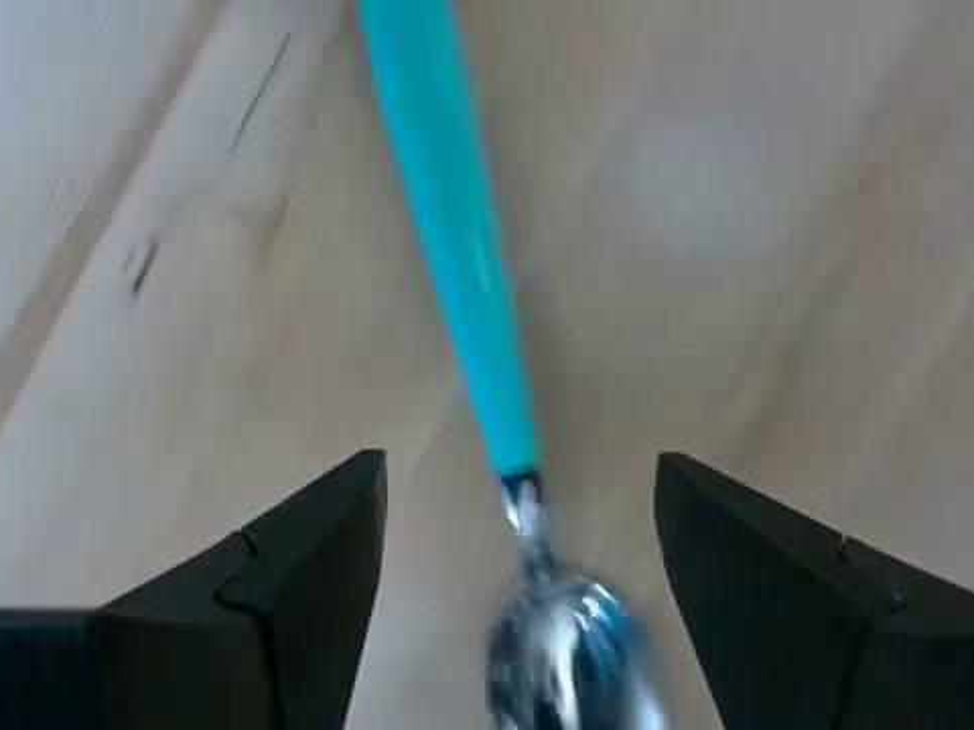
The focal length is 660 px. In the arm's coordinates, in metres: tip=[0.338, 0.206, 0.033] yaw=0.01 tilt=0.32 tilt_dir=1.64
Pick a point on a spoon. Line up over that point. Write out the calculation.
Spoon: at (565, 641)
Going straight down, the gripper lands at: (524, 455)
Gap right in the image ≈ 0.010 m
Gap up in the image ≈ -0.044 m
Image right, in the arm's axes = (cos(yaw), sin(yaw)) = (cos(0.01), sin(0.01)) = (1.000, 0.010)
Image up, in the arm's axes = (-sin(yaw), cos(yaw)) = (-0.010, 1.000)
Move = gap right × image right + gap up × image up = 0.010 × (1.000, 0.010) + (-0.044) × (-0.010, 1.000) = (0.010, -0.044) m
New position = tip + move = (0.338, 0.206) + (0.010, -0.044) = (0.348, 0.162) m
Length of the move = √(0.010² + (-0.044)²) = 0.045 m
Lined up already (within 0.02 m)? 0.045 ≥ 0.02, so no
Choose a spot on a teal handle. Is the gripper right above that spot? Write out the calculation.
Teal handle: at (416, 59)
Going straight down, the gripper lands at: (524, 455)
Gap right in the image ≈ -0.022 m
Gap up in the image ≈ 0.083 m
Image right, in the arm's axes = (cos(yaw), sin(yaw)) = (cos(0.01), sin(0.01)) = (1.000, 0.010)
Image up, in the arm's axes = (-sin(yaw), cos(yaw)) = (-0.010, 1.000)
Move = gap right × image right + gap up × image up = -0.022 × (1.000, 0.010) + 0.083 × (-0.010, 1.000) = (-0.023, 0.083) m
New position = tip + move = (0.338, 0.206) + (-0.023, 0.083) = (0.315, 0.289) m
Length of the move = √((-0.023)² + 0.083²) = 0.086 m
Lined up (within 0.02 m)? 0.086 ≥ 0.02, so no
